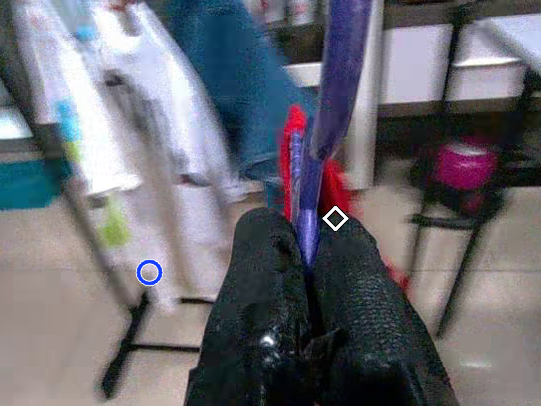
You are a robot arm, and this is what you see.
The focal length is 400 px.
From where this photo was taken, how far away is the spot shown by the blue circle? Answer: ~70.6 cm.
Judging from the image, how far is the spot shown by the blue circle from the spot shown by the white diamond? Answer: ~67.0 cm.
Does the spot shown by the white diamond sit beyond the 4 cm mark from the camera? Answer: Yes.
